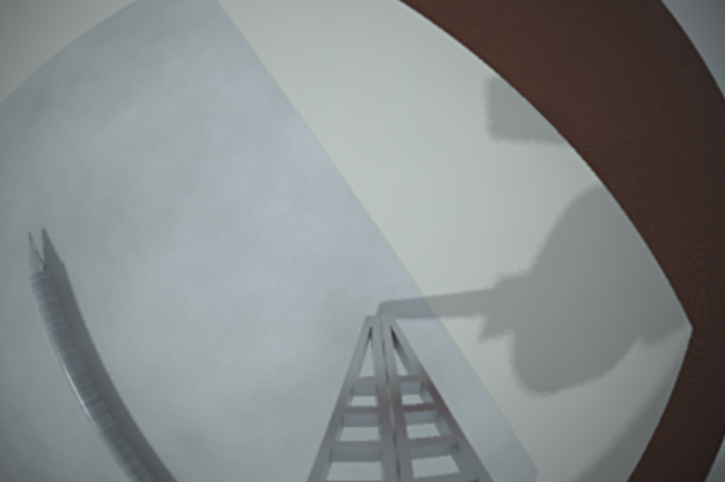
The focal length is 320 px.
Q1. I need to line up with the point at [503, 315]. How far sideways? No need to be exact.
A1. Right 2 inches.

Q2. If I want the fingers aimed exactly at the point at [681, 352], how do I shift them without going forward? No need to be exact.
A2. Right 10 inches, down 3 inches.

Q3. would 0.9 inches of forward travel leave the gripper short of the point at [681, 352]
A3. No.

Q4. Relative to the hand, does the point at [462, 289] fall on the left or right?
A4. Right.

